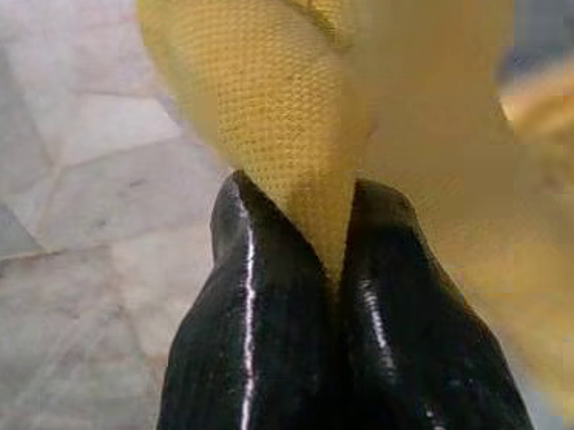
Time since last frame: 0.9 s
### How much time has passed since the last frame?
0.9 s

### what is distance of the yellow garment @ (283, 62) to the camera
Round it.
8 cm

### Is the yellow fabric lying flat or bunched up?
It is bunched up near the gripper's tips.

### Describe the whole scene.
Two glossy black gripper fingers come up from the bottom of the view, with yellow woven-looking fabric between their tips. More yellow fabric fills much of the right side, partly blurred. On the left is a pale floor of irregular stone-like tiles.

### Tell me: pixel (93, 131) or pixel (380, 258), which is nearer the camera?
pixel (380, 258)

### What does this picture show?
A close-up of two shiny black gripper fingers at a piece of yellow textured fabric, with a pale stone-like tiled floor behind.

